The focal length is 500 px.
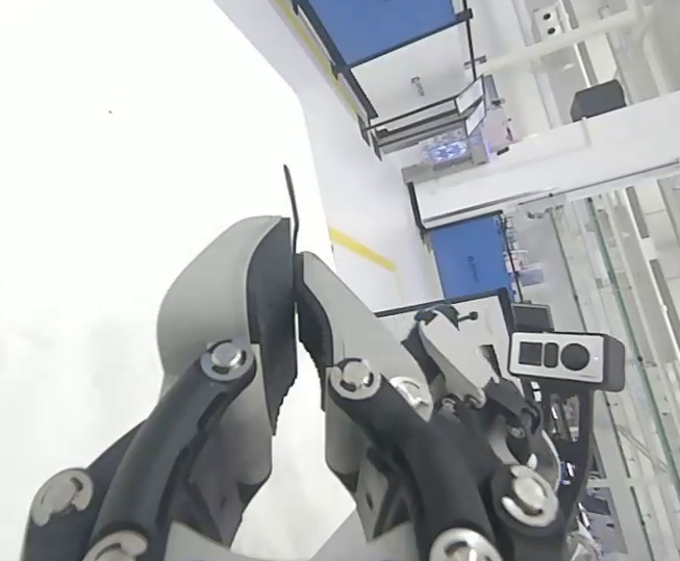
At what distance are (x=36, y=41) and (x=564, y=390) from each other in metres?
0.401

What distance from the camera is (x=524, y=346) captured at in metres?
0.351

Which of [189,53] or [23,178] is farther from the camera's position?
[189,53]

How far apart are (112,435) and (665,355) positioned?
6049 millimetres

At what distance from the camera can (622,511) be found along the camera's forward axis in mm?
5395

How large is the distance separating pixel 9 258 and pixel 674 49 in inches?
230.43

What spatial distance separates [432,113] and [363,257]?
1.702m

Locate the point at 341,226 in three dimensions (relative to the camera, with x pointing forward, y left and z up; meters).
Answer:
(2.804, 0.000, 0.329)

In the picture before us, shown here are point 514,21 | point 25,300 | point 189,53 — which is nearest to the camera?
point 25,300

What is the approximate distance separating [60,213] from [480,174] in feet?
14.897

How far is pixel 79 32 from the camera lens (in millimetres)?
287

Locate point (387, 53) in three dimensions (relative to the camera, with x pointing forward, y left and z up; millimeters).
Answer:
(3279, -335, 1621)

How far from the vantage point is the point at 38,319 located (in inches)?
8.86

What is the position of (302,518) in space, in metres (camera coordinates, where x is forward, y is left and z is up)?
(0.441, 0.037, -0.218)

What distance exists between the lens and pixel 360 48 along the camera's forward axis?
3204 millimetres

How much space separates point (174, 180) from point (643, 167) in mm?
4339

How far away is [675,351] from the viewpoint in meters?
5.149

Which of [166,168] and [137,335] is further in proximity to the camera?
[166,168]

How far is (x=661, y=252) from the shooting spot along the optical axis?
16.818ft

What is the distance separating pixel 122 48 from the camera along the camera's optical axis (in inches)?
12.89

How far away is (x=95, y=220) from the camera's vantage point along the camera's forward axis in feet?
0.898

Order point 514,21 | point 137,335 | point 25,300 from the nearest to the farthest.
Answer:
point 25,300 < point 137,335 < point 514,21

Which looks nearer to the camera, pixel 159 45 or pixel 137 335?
pixel 137 335
